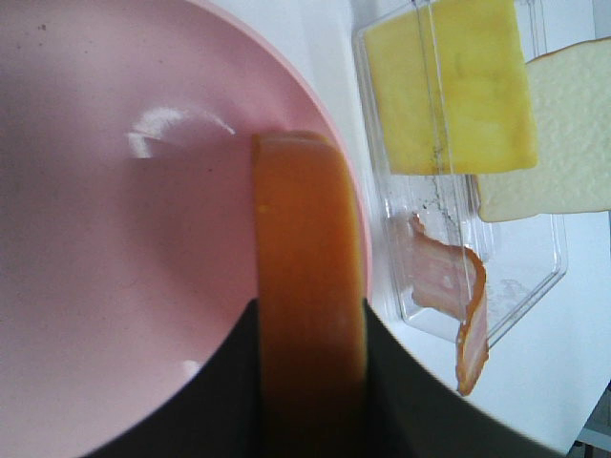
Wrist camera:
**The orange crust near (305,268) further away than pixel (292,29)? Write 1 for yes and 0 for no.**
0

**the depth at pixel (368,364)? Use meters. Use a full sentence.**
Pixel (368,364) appears at a camera distance of 0.089 meters.

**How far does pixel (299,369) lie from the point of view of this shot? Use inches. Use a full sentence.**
The z-distance from the camera to pixel (299,369) is 3.1 inches.

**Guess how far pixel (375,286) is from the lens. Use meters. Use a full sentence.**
The camera sees pixel (375,286) at a depth of 0.274 meters.

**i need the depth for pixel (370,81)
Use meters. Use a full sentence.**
In camera coordinates, pixel (370,81) has a depth of 0.260 meters.

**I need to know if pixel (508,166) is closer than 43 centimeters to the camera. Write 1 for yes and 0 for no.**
1

